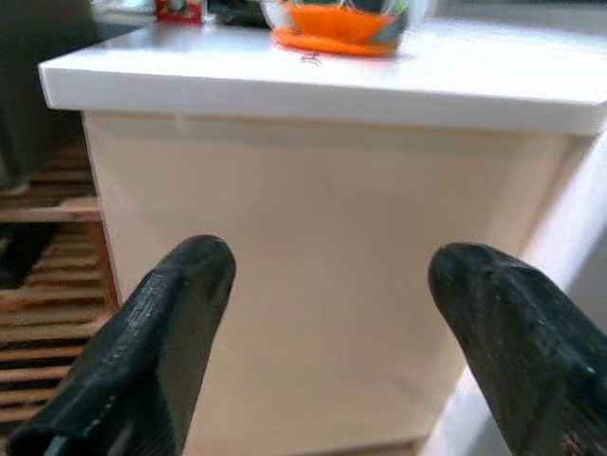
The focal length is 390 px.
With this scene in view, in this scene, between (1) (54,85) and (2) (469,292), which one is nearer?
(2) (469,292)

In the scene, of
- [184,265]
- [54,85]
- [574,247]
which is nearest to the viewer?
[184,265]

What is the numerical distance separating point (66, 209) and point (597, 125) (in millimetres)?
593

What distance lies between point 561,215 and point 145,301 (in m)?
0.497

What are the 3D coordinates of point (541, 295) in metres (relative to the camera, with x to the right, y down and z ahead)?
(0.043, 0.013, 0.068)

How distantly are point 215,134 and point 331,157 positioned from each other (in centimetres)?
11.6

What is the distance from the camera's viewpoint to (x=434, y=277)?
0.332 feet

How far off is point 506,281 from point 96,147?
373 mm

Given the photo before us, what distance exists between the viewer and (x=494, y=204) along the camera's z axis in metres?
0.453

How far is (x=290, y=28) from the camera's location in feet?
1.870

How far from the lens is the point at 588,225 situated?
415 millimetres

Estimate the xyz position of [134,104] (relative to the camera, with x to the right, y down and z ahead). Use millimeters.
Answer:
(-149, -105, 332)

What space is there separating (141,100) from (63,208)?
19.9 centimetres

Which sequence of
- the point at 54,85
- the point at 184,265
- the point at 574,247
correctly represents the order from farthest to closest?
the point at 574,247, the point at 54,85, the point at 184,265

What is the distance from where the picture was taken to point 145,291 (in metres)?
0.069

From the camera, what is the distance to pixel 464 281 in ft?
0.280

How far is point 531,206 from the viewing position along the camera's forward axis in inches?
18.18

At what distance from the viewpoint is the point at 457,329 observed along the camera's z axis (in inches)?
3.64

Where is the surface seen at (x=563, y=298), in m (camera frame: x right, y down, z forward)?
(0.047, 0.013, 0.069)

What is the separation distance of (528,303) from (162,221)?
1.266 ft

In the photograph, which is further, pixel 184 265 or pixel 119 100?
pixel 119 100

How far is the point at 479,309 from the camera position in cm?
8.0

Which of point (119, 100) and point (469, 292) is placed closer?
point (469, 292)
